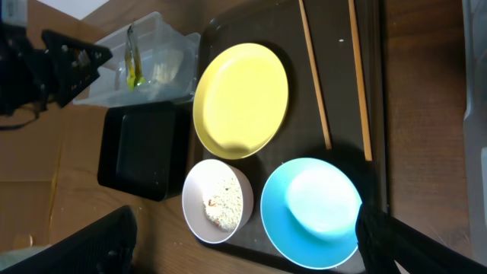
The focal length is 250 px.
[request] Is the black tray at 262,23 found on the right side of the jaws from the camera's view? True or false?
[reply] True
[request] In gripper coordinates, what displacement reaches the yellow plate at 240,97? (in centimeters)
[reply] Left 0.3cm; down 4.0cm; forward 32.3cm
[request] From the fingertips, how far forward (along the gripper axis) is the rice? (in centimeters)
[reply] Around 23.9cm
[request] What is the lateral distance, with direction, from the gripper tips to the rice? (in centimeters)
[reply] Left 3.1cm
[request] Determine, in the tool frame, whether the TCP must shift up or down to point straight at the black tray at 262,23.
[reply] Up
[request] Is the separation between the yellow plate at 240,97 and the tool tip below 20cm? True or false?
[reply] False
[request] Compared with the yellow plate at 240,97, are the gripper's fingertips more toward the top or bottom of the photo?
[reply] Bottom
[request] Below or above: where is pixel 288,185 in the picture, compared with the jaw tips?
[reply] Above
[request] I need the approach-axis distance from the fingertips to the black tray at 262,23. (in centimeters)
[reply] Around 36.6cm
